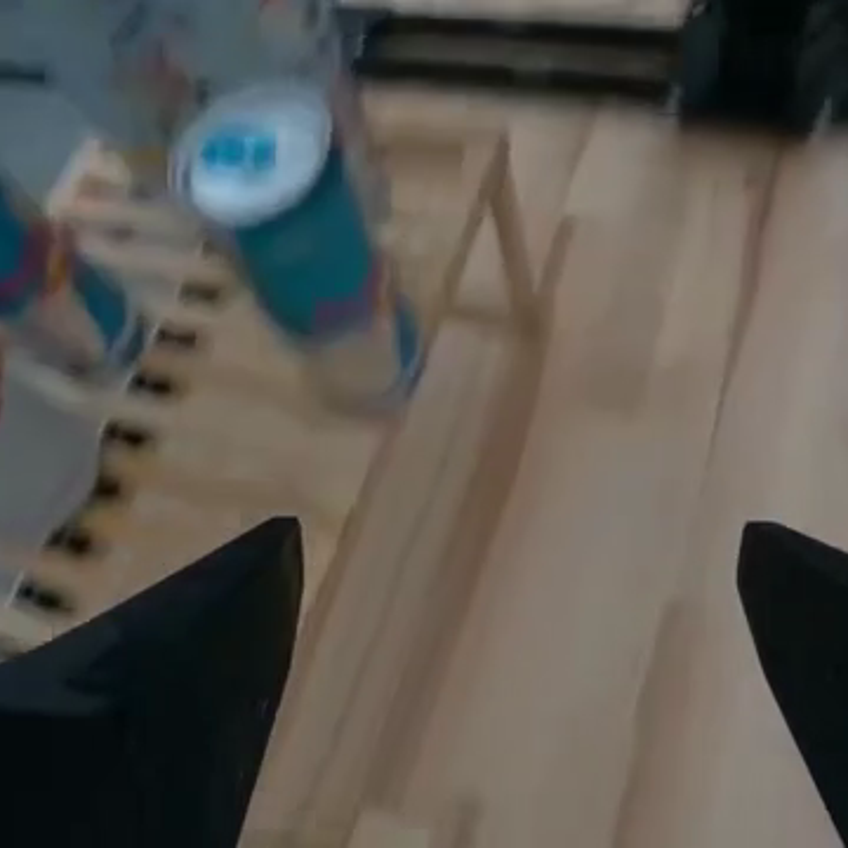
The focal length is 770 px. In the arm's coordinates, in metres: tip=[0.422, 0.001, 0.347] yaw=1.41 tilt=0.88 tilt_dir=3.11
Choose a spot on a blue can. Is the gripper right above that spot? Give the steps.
Blue can: pixel (290, 224)
Spot straight below the gripper: (599, 786)
Gap right in the image ≈ -0.073 m
Gap up in the image ≈ 0.128 m
Image right, in the arm's axes = (cos(yaw), sin(yaw)) = (cos(1.41), sin(1.41)) = (0.160, 0.987)
Image up, in the arm's axes = (-sin(yaw), cos(yaw)) = (-0.987, 0.160)
Move = gap right × image right + gap up × image up = -0.073 × (0.160, 0.987) + 0.128 × (-0.987, 0.160) = (-0.138, -0.052) m
New position = tip + move = (0.422, 0.001) + (-0.138, -0.052) = (0.284, -0.051) m
Distance to move = √((-0.138)² + (-0.052)²) = 0.147 m
Lined up (within 0.02 m)? 0.147 ≥ 0.02, so no
